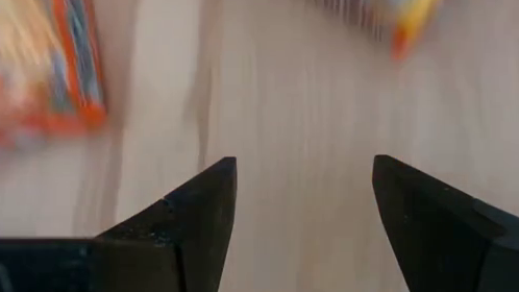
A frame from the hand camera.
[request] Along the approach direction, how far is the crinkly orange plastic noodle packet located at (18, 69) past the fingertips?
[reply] 6.0 cm more.
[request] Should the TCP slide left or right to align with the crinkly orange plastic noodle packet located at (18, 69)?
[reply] Left, judging by the image.
